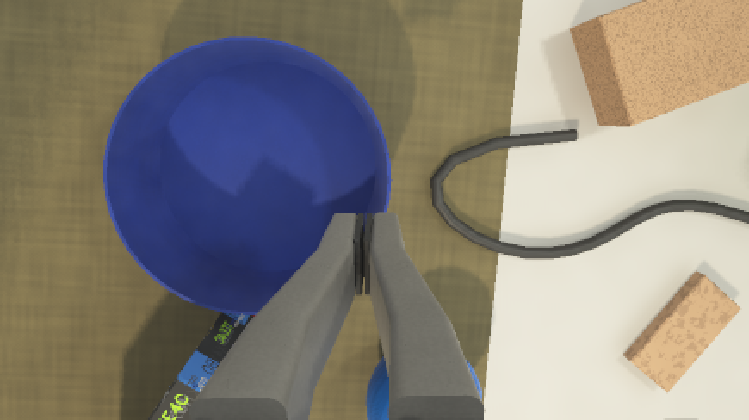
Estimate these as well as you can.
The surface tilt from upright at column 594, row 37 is 1°.
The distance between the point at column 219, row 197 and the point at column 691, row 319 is 26.3 centimetres.
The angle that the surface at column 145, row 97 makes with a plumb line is 3°.
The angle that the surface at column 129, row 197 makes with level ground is 87°.
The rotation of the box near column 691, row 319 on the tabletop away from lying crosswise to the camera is 50°.
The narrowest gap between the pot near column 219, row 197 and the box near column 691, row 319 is 16.6 centimetres.
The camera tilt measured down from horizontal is 79°.
